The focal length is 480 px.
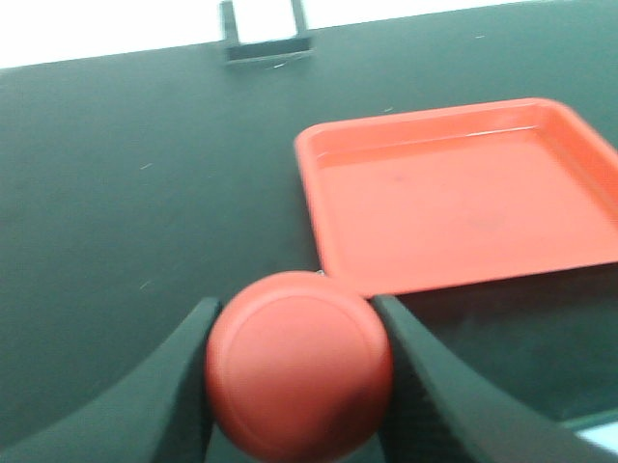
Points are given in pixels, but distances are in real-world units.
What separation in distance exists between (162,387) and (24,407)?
1.216 ft

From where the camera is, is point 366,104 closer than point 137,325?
No

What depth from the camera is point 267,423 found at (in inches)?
3.74

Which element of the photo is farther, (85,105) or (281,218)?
(85,105)

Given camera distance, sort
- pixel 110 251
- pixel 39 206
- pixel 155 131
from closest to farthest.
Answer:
pixel 110 251, pixel 39 206, pixel 155 131

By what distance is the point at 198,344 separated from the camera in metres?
0.094

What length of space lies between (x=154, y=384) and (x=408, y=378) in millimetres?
45

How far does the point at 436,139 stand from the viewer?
0.593 m

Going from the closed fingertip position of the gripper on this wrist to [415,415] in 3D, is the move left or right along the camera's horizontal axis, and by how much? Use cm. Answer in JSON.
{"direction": "right", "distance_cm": 2.0}

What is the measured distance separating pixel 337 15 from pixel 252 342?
872 mm

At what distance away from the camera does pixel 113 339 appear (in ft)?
1.349

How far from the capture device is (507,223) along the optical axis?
0.481 metres

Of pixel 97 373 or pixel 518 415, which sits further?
pixel 97 373

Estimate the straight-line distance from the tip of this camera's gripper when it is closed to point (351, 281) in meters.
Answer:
0.297

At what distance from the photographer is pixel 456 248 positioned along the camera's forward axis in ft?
1.512

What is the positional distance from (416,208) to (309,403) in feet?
1.401

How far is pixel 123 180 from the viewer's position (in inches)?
22.69

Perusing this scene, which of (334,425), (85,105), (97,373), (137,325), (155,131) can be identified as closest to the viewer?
(334,425)

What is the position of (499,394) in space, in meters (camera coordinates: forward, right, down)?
(0.077, 0.032, 0.030)

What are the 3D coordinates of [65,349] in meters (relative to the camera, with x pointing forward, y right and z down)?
(0.406, -0.199, 0.119)

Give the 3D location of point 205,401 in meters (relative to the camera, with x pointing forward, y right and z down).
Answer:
(0.095, -0.019, 0.038)

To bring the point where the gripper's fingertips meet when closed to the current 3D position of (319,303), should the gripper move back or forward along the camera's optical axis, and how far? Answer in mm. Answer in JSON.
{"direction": "back", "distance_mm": 20}

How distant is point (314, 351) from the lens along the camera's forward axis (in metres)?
0.098

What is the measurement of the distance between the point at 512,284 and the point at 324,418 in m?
0.381

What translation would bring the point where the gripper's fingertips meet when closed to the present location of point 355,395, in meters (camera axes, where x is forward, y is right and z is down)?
(-0.024, 0.011, 0.007)

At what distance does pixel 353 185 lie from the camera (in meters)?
0.538

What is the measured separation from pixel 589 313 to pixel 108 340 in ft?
1.335
